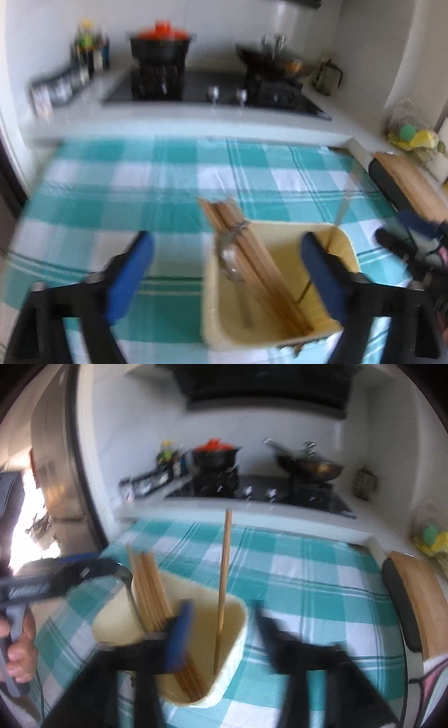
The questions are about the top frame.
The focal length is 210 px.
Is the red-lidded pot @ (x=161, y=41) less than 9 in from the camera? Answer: no
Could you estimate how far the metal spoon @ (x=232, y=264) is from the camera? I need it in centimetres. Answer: Approximately 20.0 cm.
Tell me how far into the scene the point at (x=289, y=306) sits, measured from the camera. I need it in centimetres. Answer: I'd estimate 20.1 cm.
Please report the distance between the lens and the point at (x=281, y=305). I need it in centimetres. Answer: Close to 20.2 cm.
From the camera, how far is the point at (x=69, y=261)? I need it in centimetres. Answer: Around 25.7 cm.
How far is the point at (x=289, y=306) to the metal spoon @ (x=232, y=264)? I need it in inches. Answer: About 3.4 in, straight-line.
